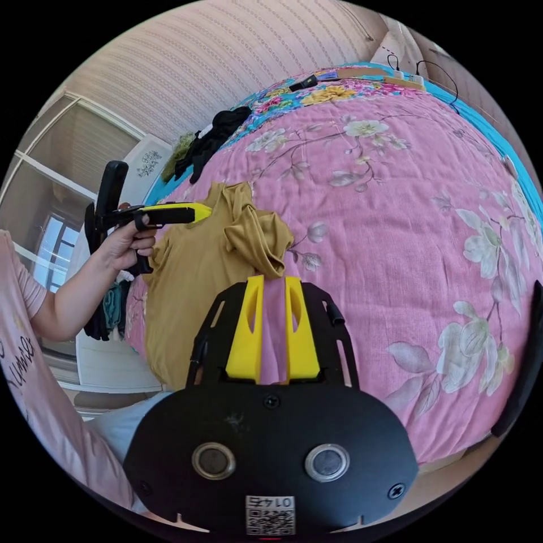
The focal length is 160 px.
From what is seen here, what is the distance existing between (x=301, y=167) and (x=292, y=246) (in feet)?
0.579

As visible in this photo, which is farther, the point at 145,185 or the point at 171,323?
the point at 145,185

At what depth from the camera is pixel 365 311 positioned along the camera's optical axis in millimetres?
155

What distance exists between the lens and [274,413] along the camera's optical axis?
4.0 centimetres

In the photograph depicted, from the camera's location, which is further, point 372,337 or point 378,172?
point 378,172

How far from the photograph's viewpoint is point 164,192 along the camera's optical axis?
0.903 m

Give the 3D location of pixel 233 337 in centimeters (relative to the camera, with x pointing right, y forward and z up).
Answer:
(-1.8, 7.2, -2.9)

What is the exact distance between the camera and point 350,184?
0.206 m

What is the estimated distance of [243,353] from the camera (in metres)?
0.066

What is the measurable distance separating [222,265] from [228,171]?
320mm

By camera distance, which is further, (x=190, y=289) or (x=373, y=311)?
(x=190, y=289)

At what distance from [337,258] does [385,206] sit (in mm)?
102

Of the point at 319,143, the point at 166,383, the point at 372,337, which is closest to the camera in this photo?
the point at 372,337

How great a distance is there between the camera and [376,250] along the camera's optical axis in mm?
163

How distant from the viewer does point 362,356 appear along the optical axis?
142mm

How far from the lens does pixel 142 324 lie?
1.519 ft

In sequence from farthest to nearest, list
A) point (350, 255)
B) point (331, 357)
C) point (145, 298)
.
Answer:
point (145, 298) → point (350, 255) → point (331, 357)

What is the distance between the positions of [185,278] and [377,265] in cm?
39.5

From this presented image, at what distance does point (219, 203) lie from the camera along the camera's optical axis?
0.381m

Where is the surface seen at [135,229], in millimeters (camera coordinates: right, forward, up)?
(-226, 199, 80)

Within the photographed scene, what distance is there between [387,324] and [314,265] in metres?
0.114

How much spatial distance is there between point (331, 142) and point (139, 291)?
815 mm

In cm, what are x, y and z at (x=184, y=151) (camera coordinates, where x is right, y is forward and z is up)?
(-66.6, 87.1, 96.1)
